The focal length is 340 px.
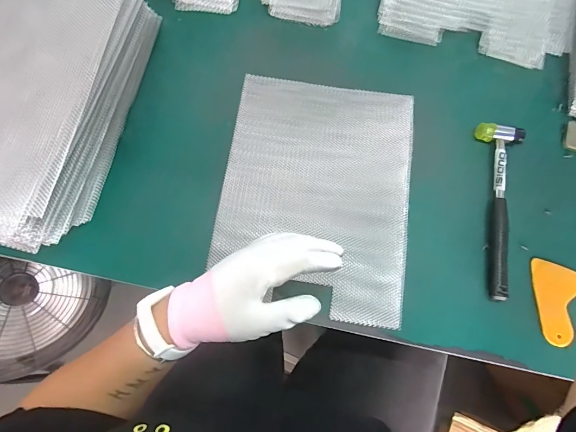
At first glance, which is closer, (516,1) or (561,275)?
(561,275)

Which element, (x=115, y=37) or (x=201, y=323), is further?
(x=115, y=37)

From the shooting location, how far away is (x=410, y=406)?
52.6 centimetres

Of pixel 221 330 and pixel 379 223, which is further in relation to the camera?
pixel 379 223

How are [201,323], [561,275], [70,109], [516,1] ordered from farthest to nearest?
[516,1], [561,275], [70,109], [201,323]

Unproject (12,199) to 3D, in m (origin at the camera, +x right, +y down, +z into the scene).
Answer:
(-0.287, -0.017, 0.362)

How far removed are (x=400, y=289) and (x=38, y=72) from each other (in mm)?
502

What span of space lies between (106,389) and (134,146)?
12.08 inches

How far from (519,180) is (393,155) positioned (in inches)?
7.41

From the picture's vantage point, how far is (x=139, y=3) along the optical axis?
1.439 ft

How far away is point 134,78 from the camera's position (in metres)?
0.47

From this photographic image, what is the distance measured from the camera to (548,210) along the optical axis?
0.46 m

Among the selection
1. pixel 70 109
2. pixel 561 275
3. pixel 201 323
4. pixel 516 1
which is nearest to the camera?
pixel 201 323

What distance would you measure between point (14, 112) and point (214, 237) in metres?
0.26

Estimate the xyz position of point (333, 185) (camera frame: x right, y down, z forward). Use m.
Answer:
(0.063, -0.042, 0.472)

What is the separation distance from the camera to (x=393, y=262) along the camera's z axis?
1.453 ft

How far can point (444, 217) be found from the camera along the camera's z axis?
19.90 inches

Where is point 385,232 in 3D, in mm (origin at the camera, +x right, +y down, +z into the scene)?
(130, 22, 454)

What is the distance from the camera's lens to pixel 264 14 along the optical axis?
53.6 centimetres

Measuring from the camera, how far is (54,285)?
35.76 inches

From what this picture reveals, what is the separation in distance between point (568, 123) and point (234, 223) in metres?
0.51

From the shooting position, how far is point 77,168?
0.41m

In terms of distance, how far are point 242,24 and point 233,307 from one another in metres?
0.45
